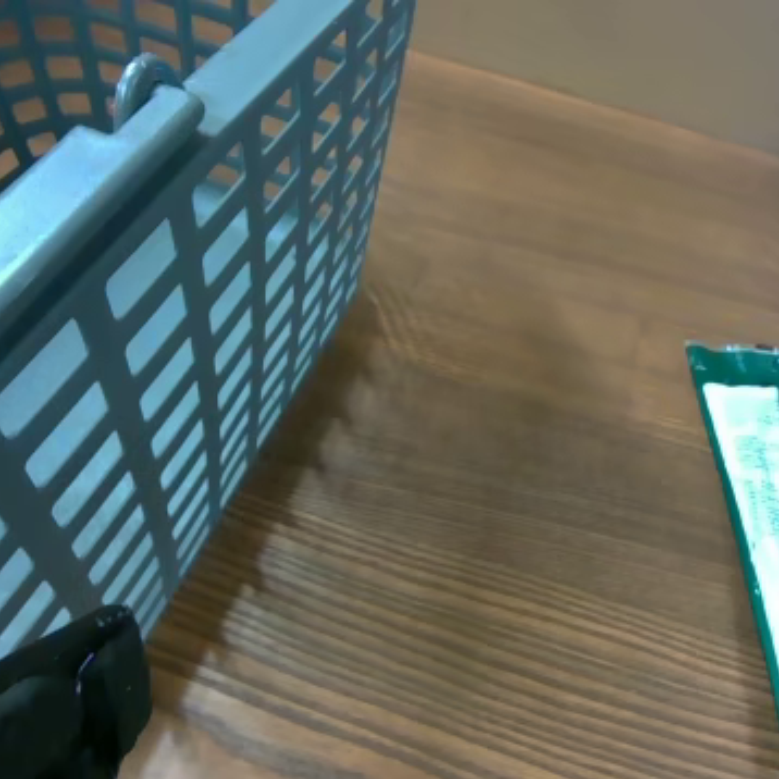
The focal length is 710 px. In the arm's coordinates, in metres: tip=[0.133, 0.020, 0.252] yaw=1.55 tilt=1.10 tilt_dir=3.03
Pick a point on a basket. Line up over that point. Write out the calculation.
Basket: at (83, 216)
Spot straight below the gripper: below the picture
Gap right in the picture ≈ -0.076 m
Gap up in the picture ≈ 0.074 m
Picture right, in the arm's axes = (cos(yaw), sin(yaw)) = (cos(1.55), sin(1.55)) = (0.021, 1.000)
Picture up, in the arm's axes = (-sin(yaw), cos(yaw)) = (-1.000, 0.021)
Move = gap right · picture right + gap up · picture up = -0.076 · (0.021, 1.000) + 0.074 · (-1.000, 0.021) = (-0.076, -0.074) m
New position = tip + move = (0.133, 0.020) + (-0.076, -0.074) = (0.057, -0.054) m
Length of the move = √((-0.076)² + (-0.074)²) = 0.106 m
Already lined up (within 0.02 m)? 0.106 ≥ 0.02, so no
